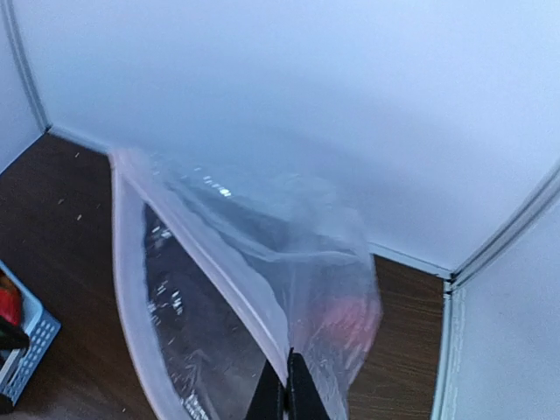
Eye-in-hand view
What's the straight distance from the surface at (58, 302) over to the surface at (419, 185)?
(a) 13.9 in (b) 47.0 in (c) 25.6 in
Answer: c
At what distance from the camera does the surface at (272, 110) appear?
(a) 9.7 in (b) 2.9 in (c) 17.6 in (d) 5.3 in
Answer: c
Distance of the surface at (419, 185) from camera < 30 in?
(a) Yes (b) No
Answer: a
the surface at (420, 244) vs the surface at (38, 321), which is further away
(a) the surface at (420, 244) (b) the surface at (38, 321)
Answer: a
